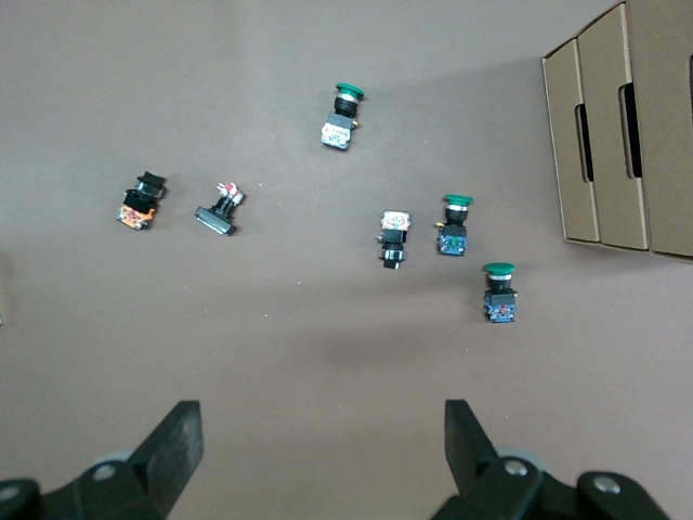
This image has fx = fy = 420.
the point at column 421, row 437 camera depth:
616 millimetres
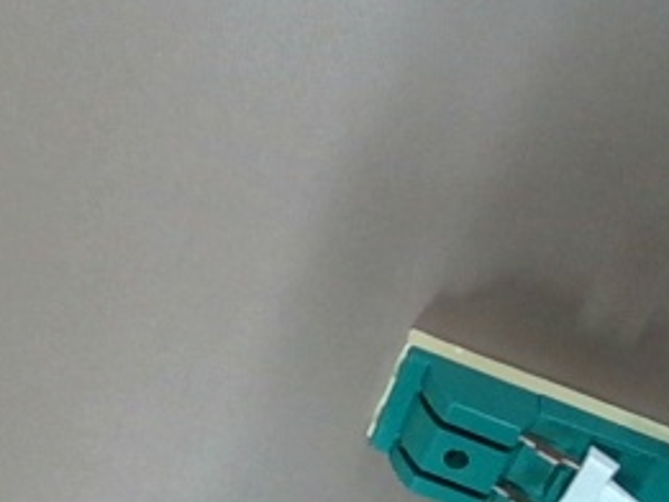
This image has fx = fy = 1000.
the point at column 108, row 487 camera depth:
430 millimetres
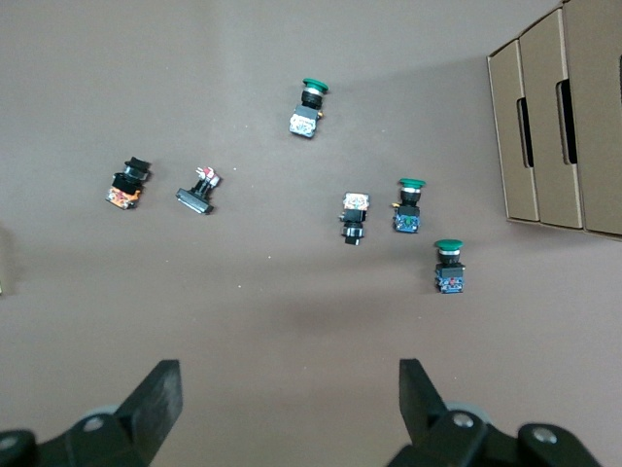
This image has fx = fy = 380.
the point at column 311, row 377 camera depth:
613 millimetres
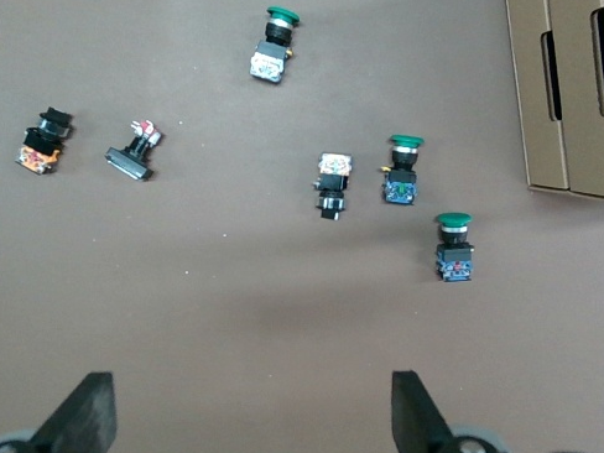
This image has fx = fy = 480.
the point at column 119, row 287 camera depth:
594 millimetres
